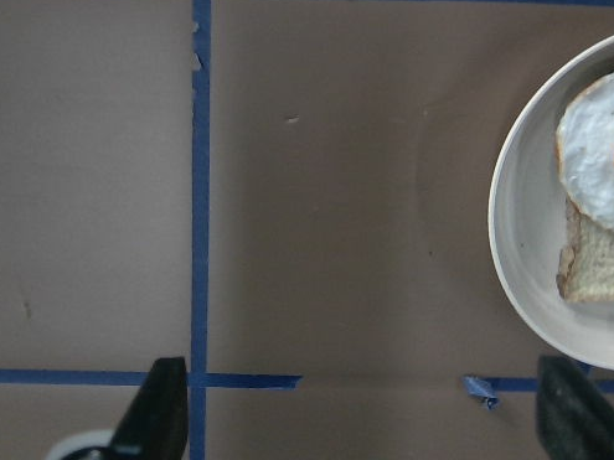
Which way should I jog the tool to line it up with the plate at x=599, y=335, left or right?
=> Right.
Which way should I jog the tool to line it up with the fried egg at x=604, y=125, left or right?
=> Right.
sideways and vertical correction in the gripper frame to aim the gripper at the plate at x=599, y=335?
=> Right: 16.1 centimetres and down: 6.5 centimetres.
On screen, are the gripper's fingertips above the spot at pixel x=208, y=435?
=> Yes.
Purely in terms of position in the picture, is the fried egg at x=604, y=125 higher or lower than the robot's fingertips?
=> Higher.
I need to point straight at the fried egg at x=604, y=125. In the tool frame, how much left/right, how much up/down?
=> Right: 14.2 centimetres and up: 6.3 centimetres.
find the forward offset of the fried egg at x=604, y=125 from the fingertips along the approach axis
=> 14.9 centimetres.
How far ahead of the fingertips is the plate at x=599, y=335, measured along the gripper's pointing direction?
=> 17.9 centimetres.
